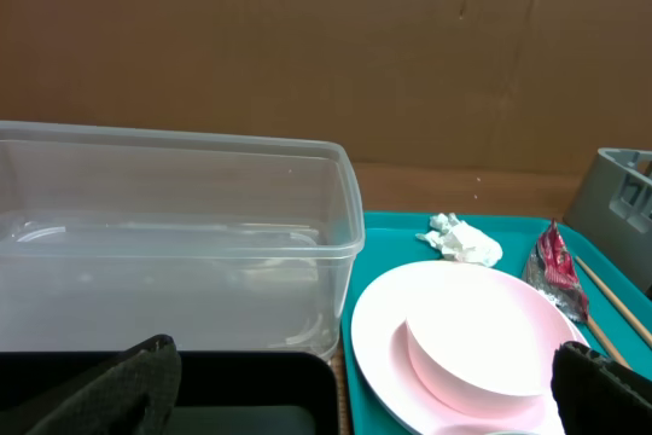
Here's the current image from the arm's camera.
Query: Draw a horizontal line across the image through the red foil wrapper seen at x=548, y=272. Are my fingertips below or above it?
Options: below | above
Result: below
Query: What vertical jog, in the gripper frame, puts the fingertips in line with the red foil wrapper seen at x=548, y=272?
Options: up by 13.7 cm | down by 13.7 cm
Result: down by 13.7 cm
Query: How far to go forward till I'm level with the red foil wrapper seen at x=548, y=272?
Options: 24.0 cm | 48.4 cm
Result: 24.0 cm
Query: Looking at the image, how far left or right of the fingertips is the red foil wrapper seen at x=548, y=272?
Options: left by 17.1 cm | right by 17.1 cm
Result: right by 17.1 cm
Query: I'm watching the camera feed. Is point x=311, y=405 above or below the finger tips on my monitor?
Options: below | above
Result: below
